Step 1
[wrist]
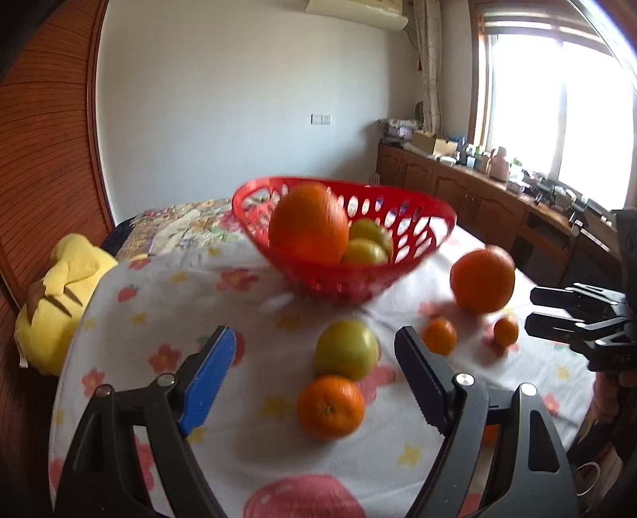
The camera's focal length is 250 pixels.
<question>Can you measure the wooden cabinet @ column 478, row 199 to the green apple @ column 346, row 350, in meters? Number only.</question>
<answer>1.488</answer>
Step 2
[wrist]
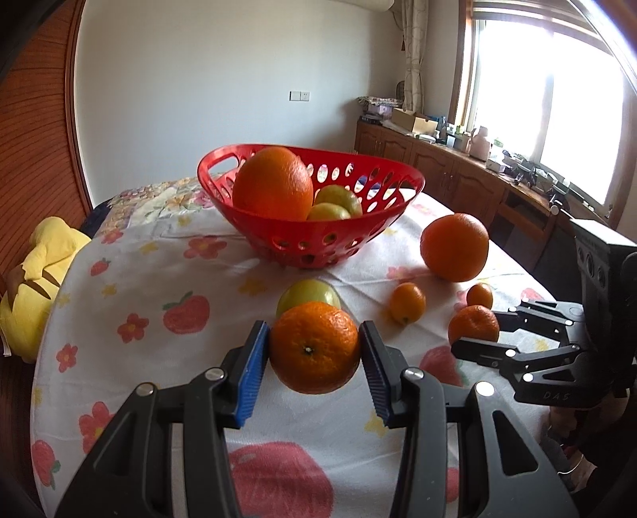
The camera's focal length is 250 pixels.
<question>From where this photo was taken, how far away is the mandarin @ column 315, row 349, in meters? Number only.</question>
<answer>0.099</answer>
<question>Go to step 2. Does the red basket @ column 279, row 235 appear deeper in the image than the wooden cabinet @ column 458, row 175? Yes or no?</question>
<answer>no</answer>
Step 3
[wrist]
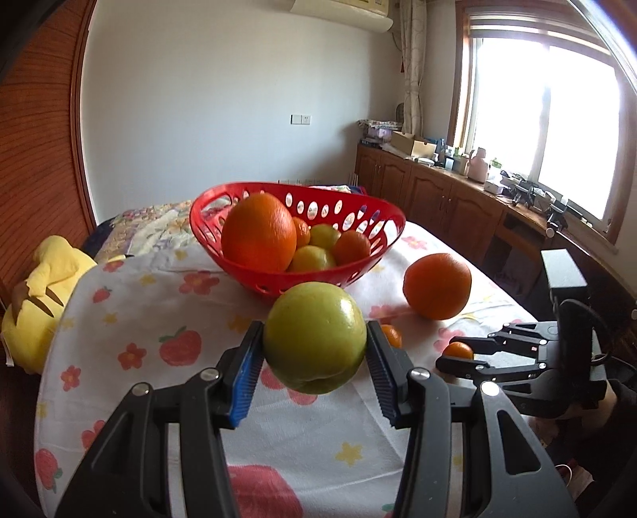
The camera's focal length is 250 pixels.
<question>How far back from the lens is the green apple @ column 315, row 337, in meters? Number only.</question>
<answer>0.093</answer>
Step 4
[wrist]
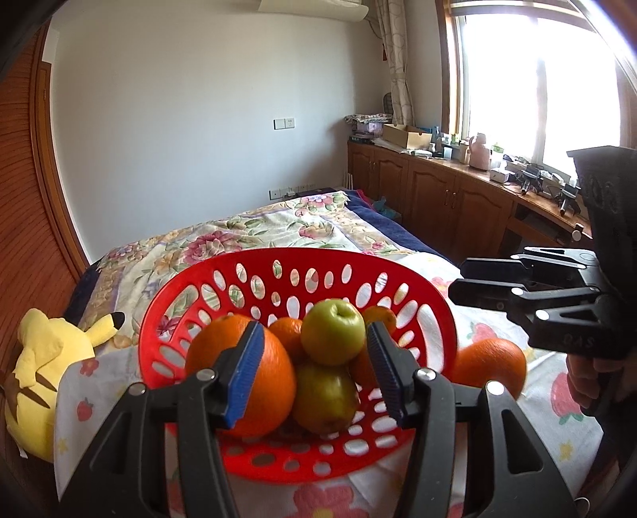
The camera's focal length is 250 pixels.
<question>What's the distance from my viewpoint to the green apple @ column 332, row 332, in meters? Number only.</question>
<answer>0.161</answer>
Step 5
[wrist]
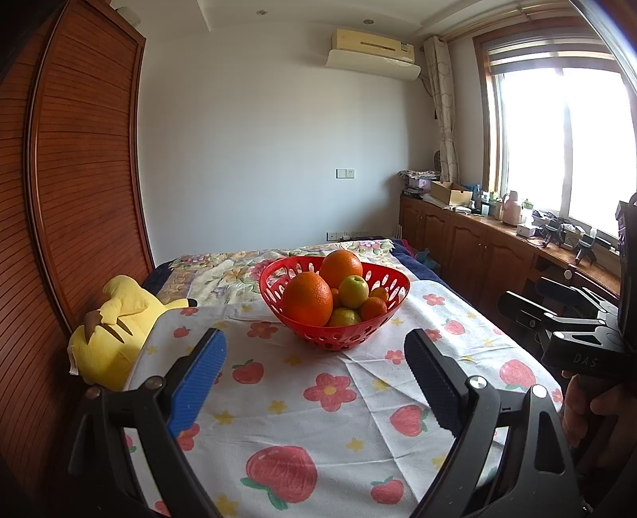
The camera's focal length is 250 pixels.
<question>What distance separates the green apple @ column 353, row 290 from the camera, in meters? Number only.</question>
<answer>0.374</answer>
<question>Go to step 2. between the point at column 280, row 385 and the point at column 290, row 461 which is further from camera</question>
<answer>point at column 280, row 385</answer>
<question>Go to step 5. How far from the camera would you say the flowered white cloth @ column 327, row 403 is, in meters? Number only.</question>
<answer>0.284</answer>
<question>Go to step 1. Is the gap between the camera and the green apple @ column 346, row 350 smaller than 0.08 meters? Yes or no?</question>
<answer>no</answer>
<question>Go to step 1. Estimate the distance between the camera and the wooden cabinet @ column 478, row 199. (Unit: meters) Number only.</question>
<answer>1.214</answer>
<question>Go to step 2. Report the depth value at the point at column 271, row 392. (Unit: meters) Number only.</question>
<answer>0.156</answer>
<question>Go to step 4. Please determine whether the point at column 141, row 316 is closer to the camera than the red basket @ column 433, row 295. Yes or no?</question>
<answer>no</answer>
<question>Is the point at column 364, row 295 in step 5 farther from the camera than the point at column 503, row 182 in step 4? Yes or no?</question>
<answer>no</answer>
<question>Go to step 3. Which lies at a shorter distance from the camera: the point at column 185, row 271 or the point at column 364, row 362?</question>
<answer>point at column 364, row 362</answer>
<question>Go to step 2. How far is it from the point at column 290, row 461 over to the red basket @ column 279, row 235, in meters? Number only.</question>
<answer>0.165</answer>
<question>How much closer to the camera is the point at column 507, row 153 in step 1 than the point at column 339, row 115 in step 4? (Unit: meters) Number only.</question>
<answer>0.716</answer>
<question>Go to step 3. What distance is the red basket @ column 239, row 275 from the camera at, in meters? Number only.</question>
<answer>0.206</answer>
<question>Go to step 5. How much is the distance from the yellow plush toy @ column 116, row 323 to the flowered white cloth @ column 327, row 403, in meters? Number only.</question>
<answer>0.586</answer>
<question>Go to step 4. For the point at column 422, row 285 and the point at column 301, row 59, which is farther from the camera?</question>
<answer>point at column 301, row 59</answer>
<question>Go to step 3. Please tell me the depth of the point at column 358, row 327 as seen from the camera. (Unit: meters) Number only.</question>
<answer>0.101</answer>
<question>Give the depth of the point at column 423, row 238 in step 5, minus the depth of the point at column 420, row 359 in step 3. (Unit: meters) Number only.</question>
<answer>1.807</answer>
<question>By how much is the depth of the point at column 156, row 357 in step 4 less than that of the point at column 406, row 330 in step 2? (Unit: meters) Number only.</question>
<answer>0.057</answer>
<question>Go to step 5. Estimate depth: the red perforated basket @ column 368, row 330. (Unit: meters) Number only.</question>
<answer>0.316</answer>
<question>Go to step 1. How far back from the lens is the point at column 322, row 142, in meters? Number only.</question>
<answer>1.939</answer>
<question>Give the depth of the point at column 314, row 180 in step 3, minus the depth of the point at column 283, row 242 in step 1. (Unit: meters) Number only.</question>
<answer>1.992</answer>
